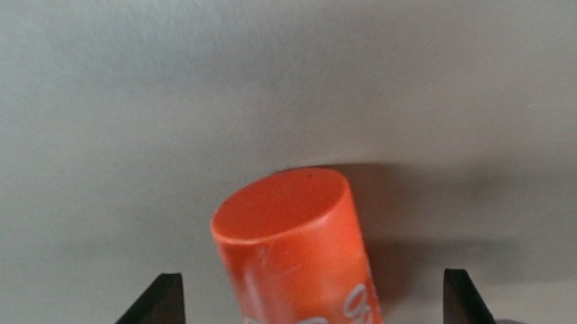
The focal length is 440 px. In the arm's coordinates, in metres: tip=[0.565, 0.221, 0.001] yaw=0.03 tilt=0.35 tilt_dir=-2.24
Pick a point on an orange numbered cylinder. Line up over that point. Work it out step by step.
Orange numbered cylinder: pixel (301, 282)
Spot straight below the gripper: (316, 281)
Offset right in the picture: about 0.005 m, after correcting for the viewing angle (in raw pixels, the point is left of the landing spot)
Offset up in the picture: about 0.025 m
Picture right, in the arm's axes = (cos(yaw), sin(yaw)) = (cos(0.03), sin(0.03)) = (1.000, 0.030)
Picture up, in the arm's axes = (-sin(yaw), cos(yaw)) = (-0.030, 1.000)
Move = offset right * picture right + offset up * picture up = 0.005 * (1.000, 0.030) + 0.025 * (-0.030, 1.000) = (0.004, 0.025) m
Target = tip + move = (0.565, 0.221) + (0.004, 0.025) = (0.569, 0.246) m
Length of the move = sqrt(0.004^2 + 0.025^2) = 0.025 m
Lined up before moving (within 0.02 m)? 0.025 >= 0.02, so no
